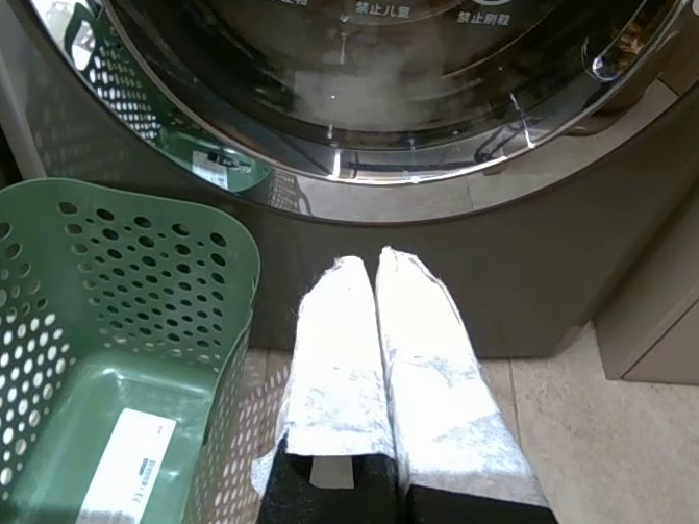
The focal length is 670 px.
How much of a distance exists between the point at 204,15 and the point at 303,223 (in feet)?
0.725

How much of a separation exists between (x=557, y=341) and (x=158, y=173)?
1.741ft

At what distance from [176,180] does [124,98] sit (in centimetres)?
9.9

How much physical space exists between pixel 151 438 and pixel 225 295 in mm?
219

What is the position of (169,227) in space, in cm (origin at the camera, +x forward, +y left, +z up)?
(65.1, 17.6, 3.4)

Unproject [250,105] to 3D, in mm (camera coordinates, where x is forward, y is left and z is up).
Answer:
(561, 83, 129)

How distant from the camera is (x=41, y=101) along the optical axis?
56.3cm

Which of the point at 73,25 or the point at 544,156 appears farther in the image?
the point at 544,156

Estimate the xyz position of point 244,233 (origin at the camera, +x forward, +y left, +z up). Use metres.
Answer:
(0.632, 0.100, 0.027)

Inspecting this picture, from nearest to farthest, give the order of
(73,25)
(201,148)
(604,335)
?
(73,25) < (201,148) < (604,335)

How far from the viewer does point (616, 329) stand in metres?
0.874

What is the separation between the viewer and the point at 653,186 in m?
0.638

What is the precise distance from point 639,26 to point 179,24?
13.07 inches

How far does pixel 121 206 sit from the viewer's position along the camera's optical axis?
25.12 inches

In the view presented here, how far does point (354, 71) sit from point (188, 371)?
0.453m

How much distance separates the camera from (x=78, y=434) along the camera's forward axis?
776 mm

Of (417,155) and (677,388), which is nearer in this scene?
(417,155)

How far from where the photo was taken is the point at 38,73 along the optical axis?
53.6 centimetres

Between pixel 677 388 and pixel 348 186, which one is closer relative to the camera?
pixel 348 186

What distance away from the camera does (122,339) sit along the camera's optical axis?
2.671 feet

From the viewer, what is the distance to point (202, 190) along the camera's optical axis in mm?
625

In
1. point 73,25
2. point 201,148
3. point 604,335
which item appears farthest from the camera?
point 604,335

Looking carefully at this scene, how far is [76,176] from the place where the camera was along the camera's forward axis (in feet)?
2.074
